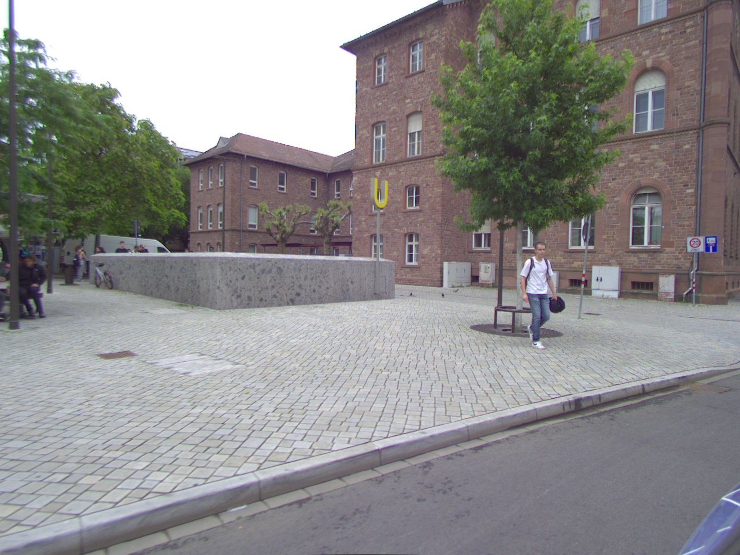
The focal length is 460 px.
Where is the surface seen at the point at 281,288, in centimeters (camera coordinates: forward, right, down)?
(1413, -273, 34)

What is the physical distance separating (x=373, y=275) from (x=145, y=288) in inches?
317

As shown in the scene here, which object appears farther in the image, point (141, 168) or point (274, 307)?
point (141, 168)

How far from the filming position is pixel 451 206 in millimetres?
25776

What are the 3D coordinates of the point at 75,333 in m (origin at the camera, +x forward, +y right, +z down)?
(8.81, -5.67, 1.04)

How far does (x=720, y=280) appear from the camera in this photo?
18607mm

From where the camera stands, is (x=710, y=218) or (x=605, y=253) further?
(x=605, y=253)

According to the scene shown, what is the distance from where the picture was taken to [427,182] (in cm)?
2570

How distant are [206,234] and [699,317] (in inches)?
1776

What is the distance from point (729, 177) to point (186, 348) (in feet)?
84.5

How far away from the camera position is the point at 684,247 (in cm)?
1982

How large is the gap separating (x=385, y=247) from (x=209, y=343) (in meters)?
20.1

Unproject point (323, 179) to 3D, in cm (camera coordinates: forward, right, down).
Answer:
(5522, -557, -1143)

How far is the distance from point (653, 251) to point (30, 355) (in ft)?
73.9

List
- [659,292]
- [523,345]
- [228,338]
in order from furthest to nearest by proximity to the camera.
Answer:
[659,292] → [228,338] → [523,345]

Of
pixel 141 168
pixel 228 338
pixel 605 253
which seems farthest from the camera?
pixel 141 168

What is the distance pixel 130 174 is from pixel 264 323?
78.2ft

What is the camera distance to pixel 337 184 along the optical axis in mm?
57142

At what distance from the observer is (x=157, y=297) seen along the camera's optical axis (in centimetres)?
1530

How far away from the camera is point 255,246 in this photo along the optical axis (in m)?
48.7

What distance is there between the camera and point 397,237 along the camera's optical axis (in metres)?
27.2

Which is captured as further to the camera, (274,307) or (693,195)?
(693,195)

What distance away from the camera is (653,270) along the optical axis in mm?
20537
